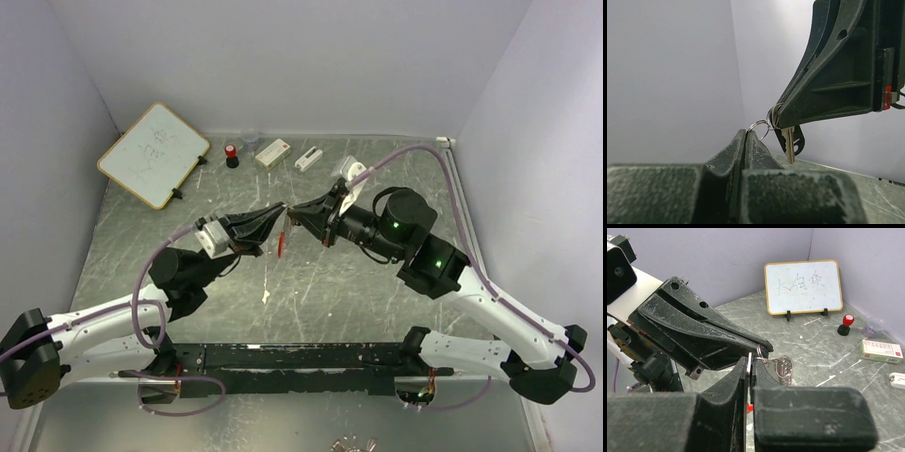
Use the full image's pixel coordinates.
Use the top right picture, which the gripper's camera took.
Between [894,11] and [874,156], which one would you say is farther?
[874,156]

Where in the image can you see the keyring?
(760, 126)

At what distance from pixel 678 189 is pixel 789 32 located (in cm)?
77.7

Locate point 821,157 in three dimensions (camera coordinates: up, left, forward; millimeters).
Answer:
(-191, -286, 788)

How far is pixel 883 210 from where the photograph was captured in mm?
502

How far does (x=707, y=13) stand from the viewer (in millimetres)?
748

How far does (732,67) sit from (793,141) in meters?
0.793

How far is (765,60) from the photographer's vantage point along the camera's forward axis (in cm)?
82.0

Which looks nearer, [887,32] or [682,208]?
[682,208]

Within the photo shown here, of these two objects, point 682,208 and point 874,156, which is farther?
point 874,156

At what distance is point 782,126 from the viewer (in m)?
0.138

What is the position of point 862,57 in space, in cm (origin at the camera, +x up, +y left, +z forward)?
(4.3, -8.3, 14.0)

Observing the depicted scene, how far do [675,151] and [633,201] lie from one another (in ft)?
2.469

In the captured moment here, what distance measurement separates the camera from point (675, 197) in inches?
1.19

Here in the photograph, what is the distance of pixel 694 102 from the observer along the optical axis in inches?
29.62

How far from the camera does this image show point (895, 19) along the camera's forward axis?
13.3 cm

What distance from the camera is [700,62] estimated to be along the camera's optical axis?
2.459ft

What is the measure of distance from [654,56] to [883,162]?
2.894 feet

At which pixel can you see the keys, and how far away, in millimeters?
(790, 142), 150 millimeters
